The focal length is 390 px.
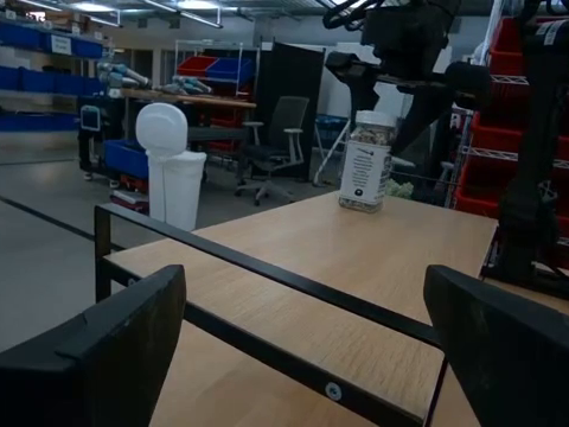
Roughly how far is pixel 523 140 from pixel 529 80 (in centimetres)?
9.2

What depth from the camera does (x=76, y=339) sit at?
6.3 cm

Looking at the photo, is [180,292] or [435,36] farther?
[435,36]

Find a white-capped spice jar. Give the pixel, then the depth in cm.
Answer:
[366,163], 41.9 cm

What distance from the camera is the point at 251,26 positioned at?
4.830 metres

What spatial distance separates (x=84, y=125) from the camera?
139.81 inches

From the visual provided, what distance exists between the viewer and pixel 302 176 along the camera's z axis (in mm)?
3839

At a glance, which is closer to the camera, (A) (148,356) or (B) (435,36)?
(A) (148,356)

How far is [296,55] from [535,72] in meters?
3.683

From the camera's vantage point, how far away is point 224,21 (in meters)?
4.904

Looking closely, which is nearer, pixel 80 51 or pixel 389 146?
pixel 389 146

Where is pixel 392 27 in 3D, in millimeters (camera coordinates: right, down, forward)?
(107, -183, 381)

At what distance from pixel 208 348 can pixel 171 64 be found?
5.342 metres

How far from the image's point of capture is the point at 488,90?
0.389 meters

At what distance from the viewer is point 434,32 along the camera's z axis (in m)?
0.402

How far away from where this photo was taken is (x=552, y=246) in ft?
2.174

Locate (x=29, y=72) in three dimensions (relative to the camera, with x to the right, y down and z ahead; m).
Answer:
(-2.875, -1.581, 4.218)

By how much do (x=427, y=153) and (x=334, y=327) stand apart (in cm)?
338.5
